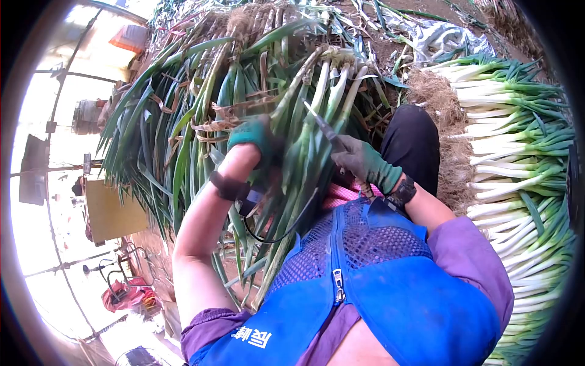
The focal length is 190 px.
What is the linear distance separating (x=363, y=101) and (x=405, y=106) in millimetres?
429

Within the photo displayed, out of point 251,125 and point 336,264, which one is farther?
point 251,125

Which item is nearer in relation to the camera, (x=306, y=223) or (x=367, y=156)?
(x=367, y=156)

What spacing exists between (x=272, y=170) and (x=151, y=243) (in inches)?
86.49

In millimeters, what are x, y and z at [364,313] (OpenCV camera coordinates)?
(68, 125, 147)

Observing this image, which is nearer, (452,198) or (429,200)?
(429,200)

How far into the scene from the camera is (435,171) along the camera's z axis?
1.253 feet

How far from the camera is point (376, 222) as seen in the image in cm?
25.8

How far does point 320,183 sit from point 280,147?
5.48 inches

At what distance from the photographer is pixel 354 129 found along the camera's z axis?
59.4cm

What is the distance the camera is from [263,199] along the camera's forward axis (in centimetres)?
44.3

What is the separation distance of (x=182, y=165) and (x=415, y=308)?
23.03 inches

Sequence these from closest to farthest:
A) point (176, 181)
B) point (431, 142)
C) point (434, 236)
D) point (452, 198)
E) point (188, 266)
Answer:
point (188, 266), point (434, 236), point (431, 142), point (176, 181), point (452, 198)

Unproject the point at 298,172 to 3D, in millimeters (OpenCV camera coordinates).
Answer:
(6, -37, 435)

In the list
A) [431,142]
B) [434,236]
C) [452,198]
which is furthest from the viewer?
[452,198]

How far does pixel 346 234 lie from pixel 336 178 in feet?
0.955

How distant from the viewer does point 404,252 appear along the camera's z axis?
0.680 feet

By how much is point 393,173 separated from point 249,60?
533 mm

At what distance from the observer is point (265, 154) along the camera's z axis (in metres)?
0.463

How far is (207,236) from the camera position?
0.280 meters

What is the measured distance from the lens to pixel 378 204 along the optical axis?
299 millimetres

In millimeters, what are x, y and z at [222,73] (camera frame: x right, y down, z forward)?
(-215, -332, 440)

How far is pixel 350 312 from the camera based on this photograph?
157 millimetres
